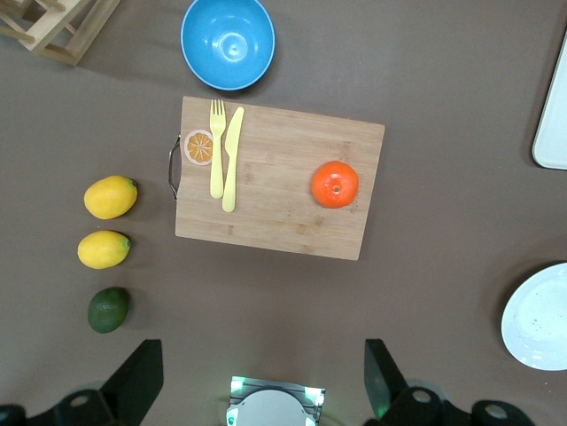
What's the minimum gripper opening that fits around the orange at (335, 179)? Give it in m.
0.072 m
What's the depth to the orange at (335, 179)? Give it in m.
0.522 m
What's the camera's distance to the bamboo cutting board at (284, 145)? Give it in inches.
22.2 in
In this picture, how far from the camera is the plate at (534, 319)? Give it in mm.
645 mm
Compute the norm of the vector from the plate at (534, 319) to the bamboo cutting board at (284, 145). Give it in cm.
57.2 cm
